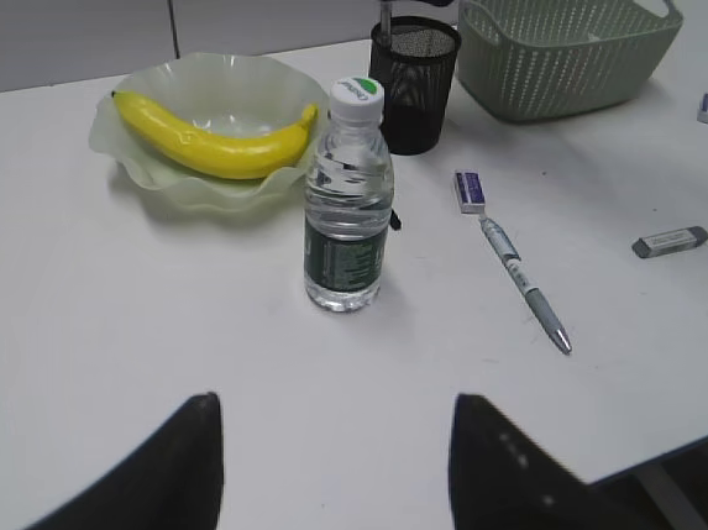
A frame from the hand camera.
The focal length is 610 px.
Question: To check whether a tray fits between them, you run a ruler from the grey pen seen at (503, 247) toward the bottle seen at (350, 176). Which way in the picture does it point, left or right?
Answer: left

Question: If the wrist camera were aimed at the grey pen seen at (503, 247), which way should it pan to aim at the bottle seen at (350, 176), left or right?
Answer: left

